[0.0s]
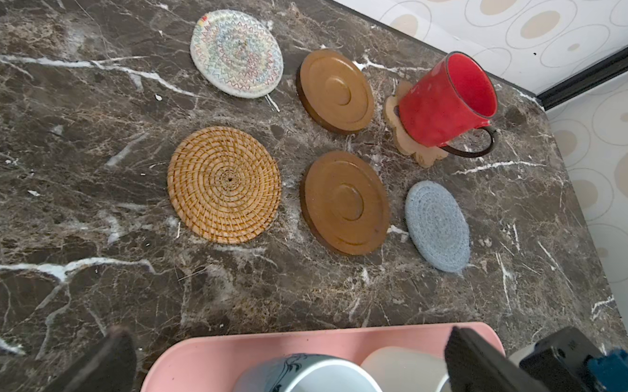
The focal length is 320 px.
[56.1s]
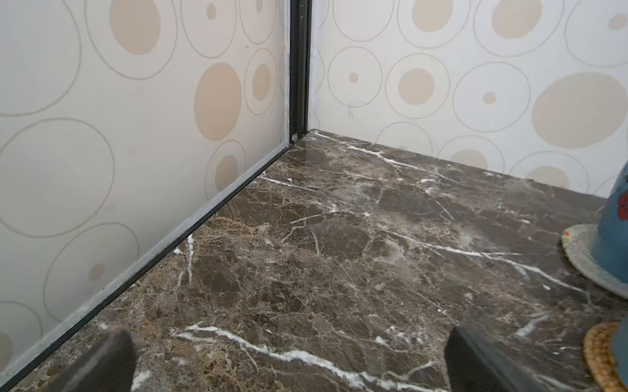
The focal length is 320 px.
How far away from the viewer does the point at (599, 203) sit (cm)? The point at (599, 203) sits about 46.7 cm away.
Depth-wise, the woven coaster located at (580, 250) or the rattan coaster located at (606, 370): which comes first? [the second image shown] The rattan coaster, I think.
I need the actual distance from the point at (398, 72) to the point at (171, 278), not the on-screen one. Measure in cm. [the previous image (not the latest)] ~41.1 cm
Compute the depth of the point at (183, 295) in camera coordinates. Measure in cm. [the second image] About 29.9 cm.
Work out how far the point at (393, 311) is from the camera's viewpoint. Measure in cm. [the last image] Somewhere near 30.4 cm.
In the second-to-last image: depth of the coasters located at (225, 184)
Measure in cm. About 28.6 cm from the camera.
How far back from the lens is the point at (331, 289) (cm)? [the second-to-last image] Approximately 31.7 cm.
